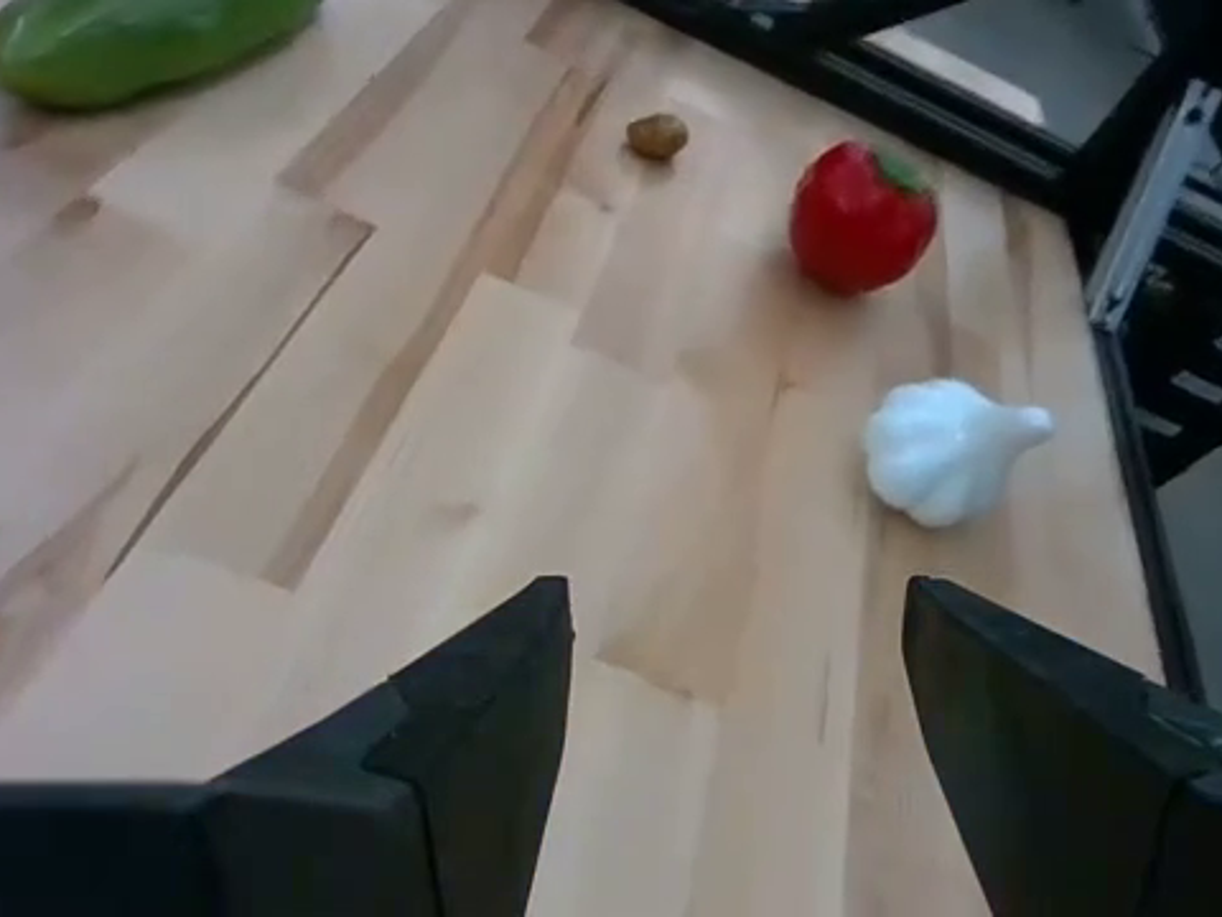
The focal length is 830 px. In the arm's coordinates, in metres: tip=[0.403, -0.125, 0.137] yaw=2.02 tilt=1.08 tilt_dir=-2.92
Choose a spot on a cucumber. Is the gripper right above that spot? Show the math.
Cucumber: at (80, 54)
Where the gripper would land: (495, 863)
Error right in the image ≈ -0.187 m
Error up in the image ≈ 0.241 m
Image right, in the arm's axes = (cos(yaw), sin(yaw)) = (cos(2.02), sin(2.02)) = (-0.434, 0.901)
Image up, in the arm's axes = (-sin(yaw), cos(yaw)) = (-0.901, -0.434)
Move = error right * image right + error up * image up = -0.187 * (-0.434, 0.901) + 0.241 * (-0.901, -0.434) = (-0.136, -0.273) m
Target = tip + move = (0.403, -0.125) + (-0.136, -0.273) = (0.267, -0.398) m
Length of the move = sqrt((-0.136)^2 + (-0.273)^2) = 0.305 m
Lined up (within 0.02 m)? 0.305 >= 0.02, so no
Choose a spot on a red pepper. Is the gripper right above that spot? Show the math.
Red pepper: at (866, 205)
Where the gripper would land: (495, 863)
Error right in the image ≈ 0.117 m
Error up in the image ≈ 0.268 m
Image right, in the arm's axes = (cos(yaw), sin(yaw)) = (cos(2.02), sin(2.02)) = (-0.434, 0.901)
Image up, in the arm's axes = (-sin(yaw), cos(yaw)) = (-0.901, -0.434)
Move = error right * image right + error up * image up = 0.117 * (-0.434, 0.901) + 0.268 * (-0.901, -0.434) = (-0.292, -0.011) m
Target = tip + move = (0.403, -0.125) + (-0.292, -0.011) = (0.111, -0.136) m
Length of the move = sqrt((-0.292)^2 + (-0.011)^2) = 0.292 m
Lined up (within 0.02 m)? 0.292 >= 0.02, so no
